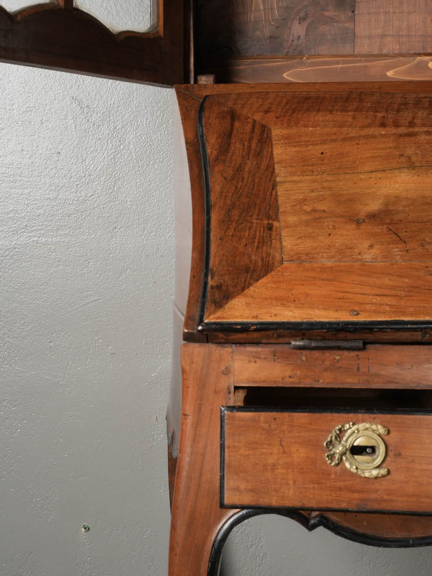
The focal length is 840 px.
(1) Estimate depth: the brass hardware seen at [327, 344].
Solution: It's 1056 mm away.
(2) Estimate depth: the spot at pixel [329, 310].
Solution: It's 1055 mm away.
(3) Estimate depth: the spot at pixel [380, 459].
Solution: It's 1029 mm away.
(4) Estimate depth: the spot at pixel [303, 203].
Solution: It's 1165 mm away.
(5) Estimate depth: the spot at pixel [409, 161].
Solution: It's 1200 mm away.
